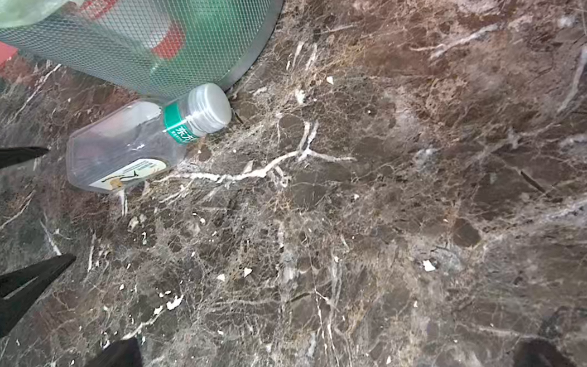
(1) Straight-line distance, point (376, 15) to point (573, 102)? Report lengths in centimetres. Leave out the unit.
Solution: 15.7
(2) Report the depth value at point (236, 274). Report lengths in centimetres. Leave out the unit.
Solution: 32.8
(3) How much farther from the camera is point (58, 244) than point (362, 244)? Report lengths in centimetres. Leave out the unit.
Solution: 21.9
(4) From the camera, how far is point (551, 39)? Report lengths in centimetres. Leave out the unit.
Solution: 21.8
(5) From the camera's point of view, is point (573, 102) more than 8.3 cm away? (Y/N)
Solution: Y
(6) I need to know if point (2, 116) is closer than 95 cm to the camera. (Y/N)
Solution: Y
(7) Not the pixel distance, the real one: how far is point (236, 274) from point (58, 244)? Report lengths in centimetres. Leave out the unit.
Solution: 28.4
